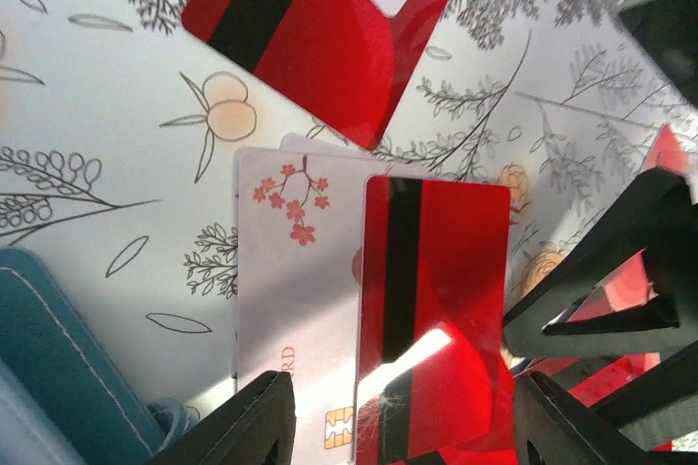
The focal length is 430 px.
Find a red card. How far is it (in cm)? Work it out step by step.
Position in the image: (435, 385)
Endpoints: (431, 450), (443, 182)
Span in the image = sqrt((443 - 431)^2 + (450 - 182)^2) = 268 px
True span ≈ 8.7 cm
Distance from the camera = focal length * true span / span in the image = 430 * 8.7 / 268 = 14.0 cm
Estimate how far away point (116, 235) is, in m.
0.088
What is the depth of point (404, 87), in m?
0.121
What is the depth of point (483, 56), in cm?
13.5
